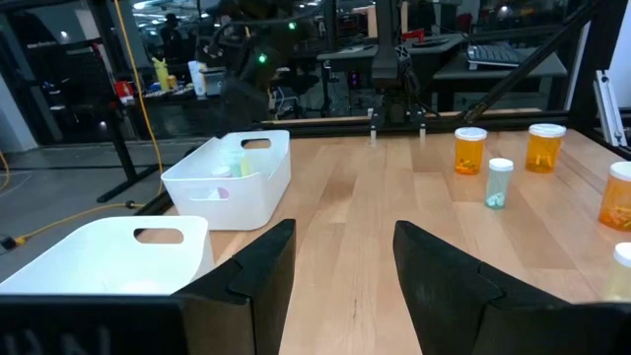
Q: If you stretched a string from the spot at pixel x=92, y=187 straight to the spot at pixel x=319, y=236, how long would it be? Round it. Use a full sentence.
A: The segment joining the spot at pixel x=92, y=187 and the spot at pixel x=319, y=236 has a length of 302 cm.
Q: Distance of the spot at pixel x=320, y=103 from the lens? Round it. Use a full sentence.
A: The depth of the spot at pixel x=320, y=103 is 281 cm.
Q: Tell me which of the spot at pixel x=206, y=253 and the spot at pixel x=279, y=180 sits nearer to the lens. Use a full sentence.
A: Of the spot at pixel x=206, y=253 and the spot at pixel x=279, y=180, the one in front from the camera's view is the spot at pixel x=206, y=253.
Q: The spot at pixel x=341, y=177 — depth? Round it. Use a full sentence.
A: Measured from the camera, the spot at pixel x=341, y=177 is 57 cm away.
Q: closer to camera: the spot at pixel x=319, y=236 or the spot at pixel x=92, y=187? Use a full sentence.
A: Looking at the spot at pixel x=319, y=236 and the spot at pixel x=92, y=187, what sits nearer the lens is the spot at pixel x=319, y=236.
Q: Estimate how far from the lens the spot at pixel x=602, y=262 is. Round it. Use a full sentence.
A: The depth at the spot at pixel x=602, y=262 is 32 cm.
